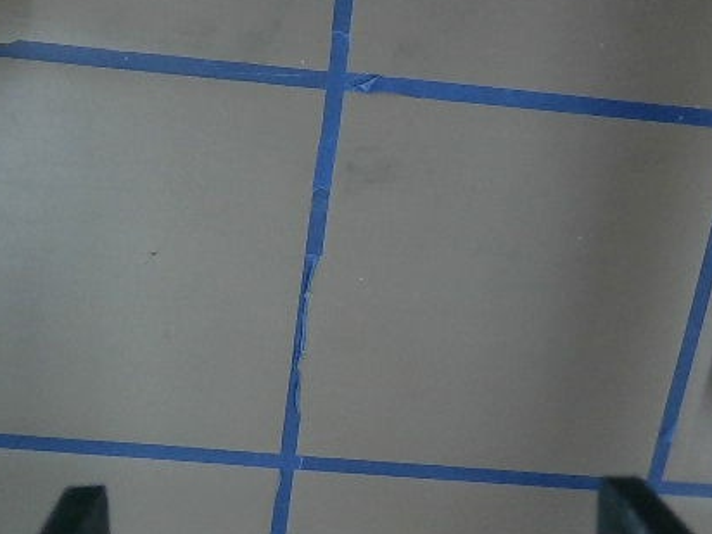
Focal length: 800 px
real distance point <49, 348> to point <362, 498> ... 22 centimeters
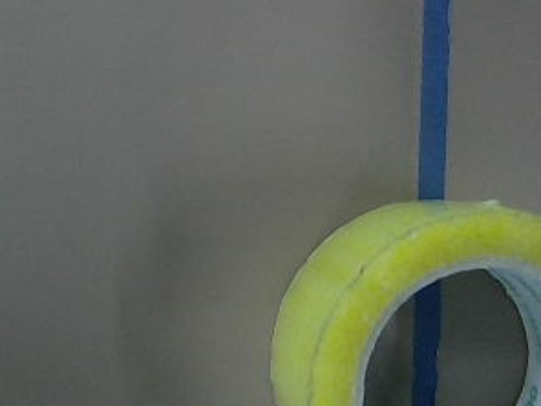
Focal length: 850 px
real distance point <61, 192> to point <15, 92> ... 4 centimeters
